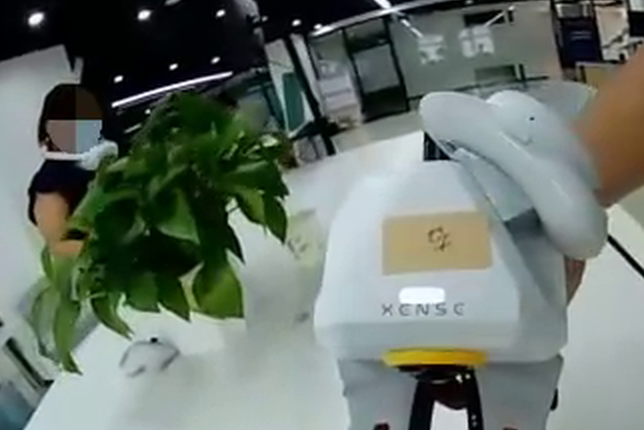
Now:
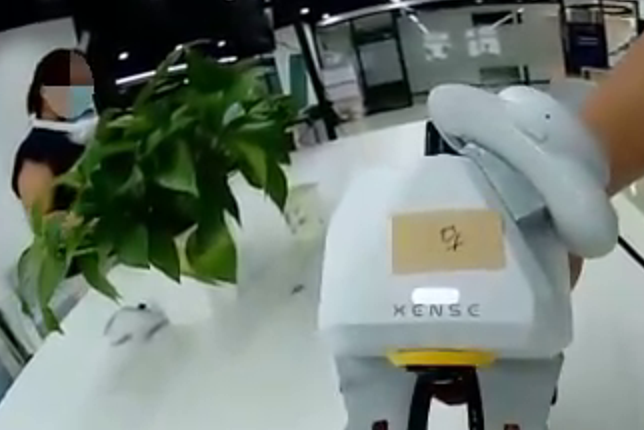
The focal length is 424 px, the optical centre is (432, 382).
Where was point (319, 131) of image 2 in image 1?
[317, 146]
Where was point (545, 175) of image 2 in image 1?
moved
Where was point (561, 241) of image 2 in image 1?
moved
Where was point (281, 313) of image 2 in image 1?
[287, 341]
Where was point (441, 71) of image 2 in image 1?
[436, 73]
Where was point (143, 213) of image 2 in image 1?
[149, 257]
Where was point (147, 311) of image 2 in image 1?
[158, 344]
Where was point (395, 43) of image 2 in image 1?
[389, 48]
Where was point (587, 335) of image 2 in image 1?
[578, 354]
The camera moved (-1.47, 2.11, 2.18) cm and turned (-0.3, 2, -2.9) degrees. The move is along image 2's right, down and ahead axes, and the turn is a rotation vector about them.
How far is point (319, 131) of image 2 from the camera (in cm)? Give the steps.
In image 1: (317, 146)
Lens distortion: too large to triangulate
Depth ~ 149.7 cm
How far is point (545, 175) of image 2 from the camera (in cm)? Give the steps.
In image 1: it moved, so can't triangulate
Depth ~ 8.9 cm
